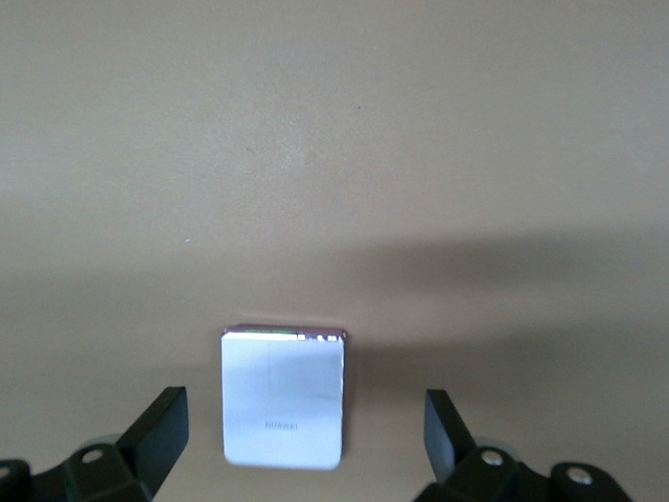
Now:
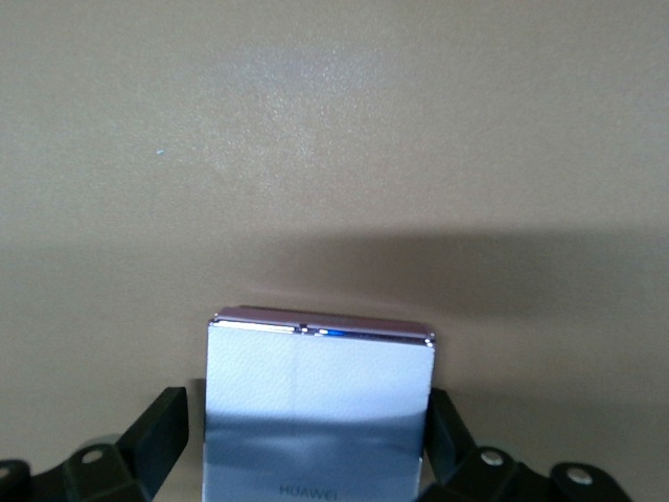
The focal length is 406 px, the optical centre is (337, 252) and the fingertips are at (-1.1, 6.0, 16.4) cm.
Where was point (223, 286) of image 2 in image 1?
[236, 298]
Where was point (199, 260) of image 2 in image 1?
[215, 276]
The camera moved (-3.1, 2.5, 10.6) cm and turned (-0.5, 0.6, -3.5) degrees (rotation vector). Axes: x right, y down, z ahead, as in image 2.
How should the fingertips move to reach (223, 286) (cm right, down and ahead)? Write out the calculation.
Same point in image 1: (236, 298)
Lens distortion: small
Corrected for the turn = (236, 298) rotated by (0.5, -0.6, 3.5) degrees = (229, 288)
Parallax in x = 229 - 223 = 6 px, too small to triangulate
Estimated depth ~ 14.7 cm
Right of the camera = (x - centre x) * depth / focal length = (223 - 337) * 14.7 / 406 = -4.1 cm
Down from the camera = (y - centre y) * depth / focal length = (286 - 252) * 14.7 / 406 = 1.2 cm
Offset = (right, down, depth) - fingertips = (-4.1, 1.2, 14.7) - (-1.1, 6.0, 16.4) = (-3.0, -4.8, -1.7) cm
Between the fingers? no
